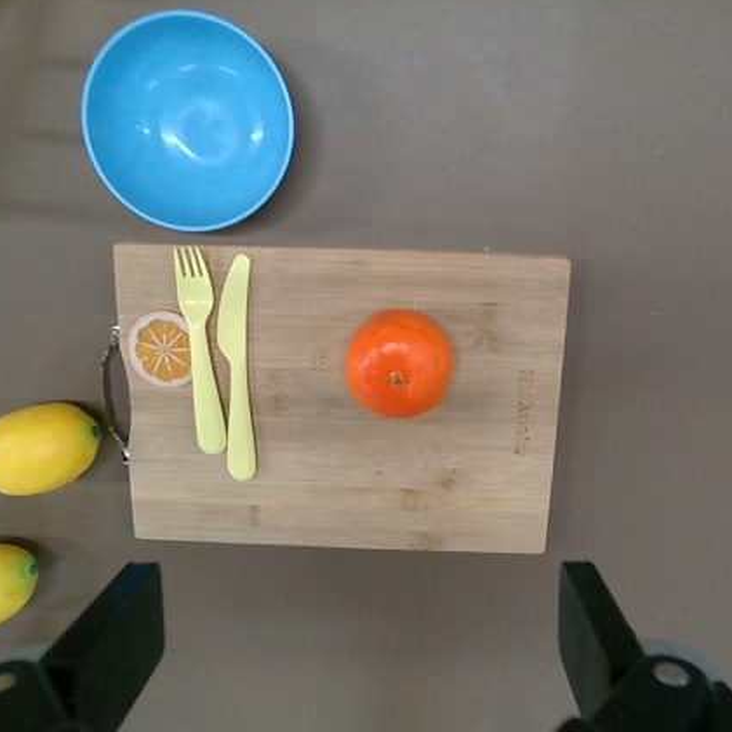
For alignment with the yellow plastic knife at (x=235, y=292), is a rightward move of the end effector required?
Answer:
no
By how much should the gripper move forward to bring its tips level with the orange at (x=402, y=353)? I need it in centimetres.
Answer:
about 28 centimetres
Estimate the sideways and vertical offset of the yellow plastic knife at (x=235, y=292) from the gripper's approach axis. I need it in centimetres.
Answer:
left: 11 centimetres / up: 5 centimetres
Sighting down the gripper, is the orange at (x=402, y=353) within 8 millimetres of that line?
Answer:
no
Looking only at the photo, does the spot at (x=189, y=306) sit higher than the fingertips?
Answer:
yes
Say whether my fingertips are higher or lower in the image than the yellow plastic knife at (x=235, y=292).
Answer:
lower
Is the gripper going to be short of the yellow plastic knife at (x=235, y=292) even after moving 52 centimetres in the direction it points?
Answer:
no
